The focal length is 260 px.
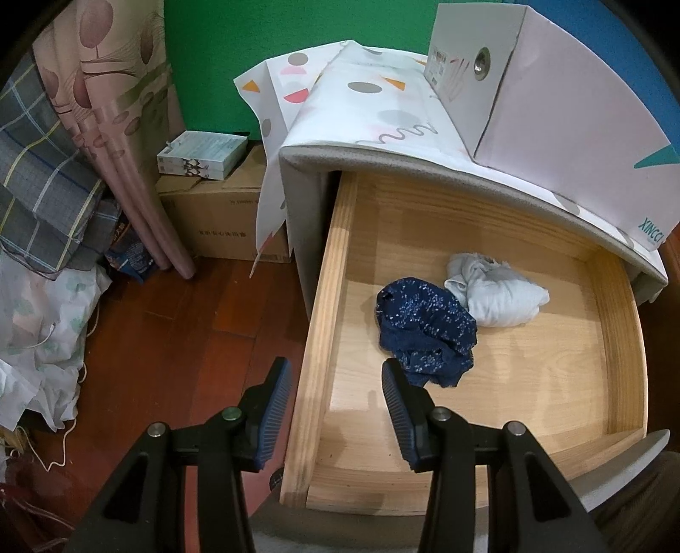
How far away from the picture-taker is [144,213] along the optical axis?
14.85 inches

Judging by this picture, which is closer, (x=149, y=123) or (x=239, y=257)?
(x=149, y=123)

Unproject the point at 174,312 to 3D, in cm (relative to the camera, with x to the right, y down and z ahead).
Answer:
(-41.8, 5.2, 58.8)

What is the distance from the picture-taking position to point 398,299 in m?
0.21

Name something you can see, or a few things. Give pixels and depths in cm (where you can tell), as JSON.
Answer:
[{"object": "patterned cloth", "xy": [369, 106], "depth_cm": 16.5}, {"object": "brown carton", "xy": [221, 221], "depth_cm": 52.0}, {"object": "red wooden floor", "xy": [170, 340], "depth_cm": 55.3}, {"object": "pink curtain", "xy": [110, 128]}, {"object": "white cardboard box", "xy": [552, 89]}, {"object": "open wooden drawer", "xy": [323, 323], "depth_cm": 16.0}]

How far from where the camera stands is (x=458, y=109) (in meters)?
0.15

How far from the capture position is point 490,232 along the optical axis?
0.964 ft

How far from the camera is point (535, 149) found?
11.2cm

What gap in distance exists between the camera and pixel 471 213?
281 mm

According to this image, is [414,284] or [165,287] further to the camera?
[165,287]

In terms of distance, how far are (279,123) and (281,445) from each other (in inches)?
23.23

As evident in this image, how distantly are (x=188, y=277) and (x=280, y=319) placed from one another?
26.8 centimetres

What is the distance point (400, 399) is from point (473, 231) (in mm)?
282

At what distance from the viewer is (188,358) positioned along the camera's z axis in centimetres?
53.6

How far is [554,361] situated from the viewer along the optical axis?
0.22 metres

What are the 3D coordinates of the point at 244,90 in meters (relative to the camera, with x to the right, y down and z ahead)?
(-0.157, -0.348, 0.328)

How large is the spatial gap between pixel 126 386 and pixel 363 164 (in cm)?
73.9

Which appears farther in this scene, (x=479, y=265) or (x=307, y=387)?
(x=479, y=265)
